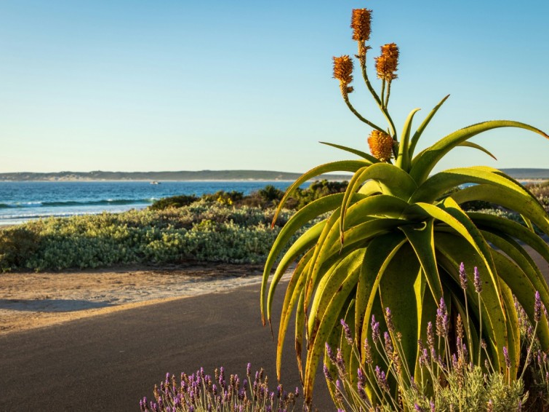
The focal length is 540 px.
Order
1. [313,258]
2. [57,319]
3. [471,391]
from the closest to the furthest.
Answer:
[471,391], [313,258], [57,319]

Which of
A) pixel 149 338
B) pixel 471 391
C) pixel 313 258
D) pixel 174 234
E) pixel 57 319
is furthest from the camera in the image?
pixel 174 234

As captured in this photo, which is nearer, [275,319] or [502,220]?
[502,220]

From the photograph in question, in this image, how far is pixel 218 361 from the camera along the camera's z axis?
15.3 ft

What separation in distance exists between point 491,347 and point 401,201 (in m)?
0.80

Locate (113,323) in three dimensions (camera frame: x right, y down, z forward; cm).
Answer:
(-184, 134, 622)

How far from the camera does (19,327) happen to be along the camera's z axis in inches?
255

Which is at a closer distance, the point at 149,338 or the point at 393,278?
the point at 393,278

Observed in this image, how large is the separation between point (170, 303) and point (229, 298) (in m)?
0.80

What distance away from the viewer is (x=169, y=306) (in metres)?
7.07

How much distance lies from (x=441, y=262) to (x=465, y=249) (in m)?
0.17

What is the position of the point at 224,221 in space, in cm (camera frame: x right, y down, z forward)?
(-153, 48, 1655)

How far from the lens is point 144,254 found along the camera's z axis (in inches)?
497

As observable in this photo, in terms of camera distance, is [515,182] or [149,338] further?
[149,338]

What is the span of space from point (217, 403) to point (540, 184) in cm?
3875

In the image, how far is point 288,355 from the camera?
4.91 meters

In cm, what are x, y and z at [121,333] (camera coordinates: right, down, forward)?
(-163, 135, 579)

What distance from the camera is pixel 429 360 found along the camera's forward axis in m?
2.39

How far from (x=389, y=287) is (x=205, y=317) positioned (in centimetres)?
421

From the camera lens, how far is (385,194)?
2564mm

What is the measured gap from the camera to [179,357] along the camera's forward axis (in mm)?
4835

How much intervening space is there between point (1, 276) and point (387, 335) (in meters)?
10.3

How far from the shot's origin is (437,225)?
2627 mm
